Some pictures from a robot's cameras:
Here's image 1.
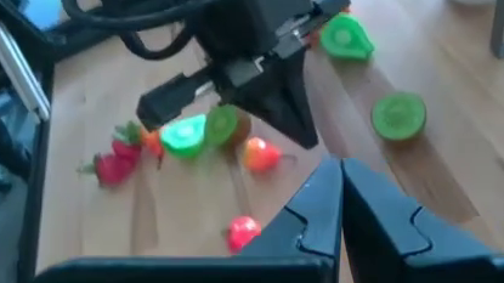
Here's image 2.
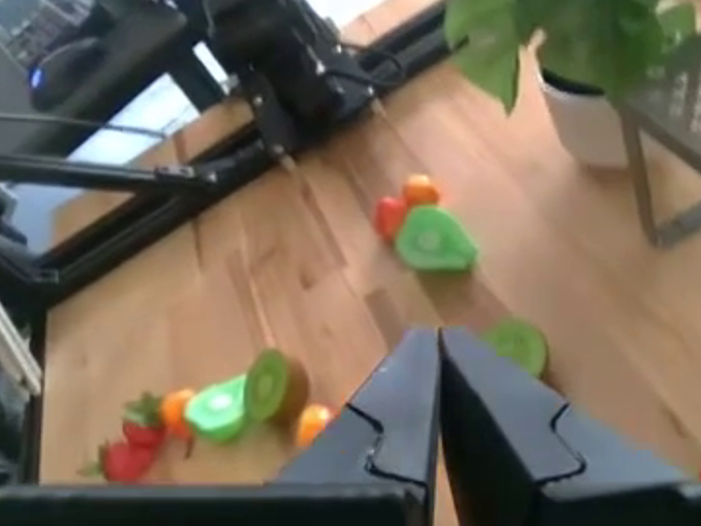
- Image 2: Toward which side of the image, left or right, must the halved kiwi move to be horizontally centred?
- Left.
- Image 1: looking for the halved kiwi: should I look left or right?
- Right.
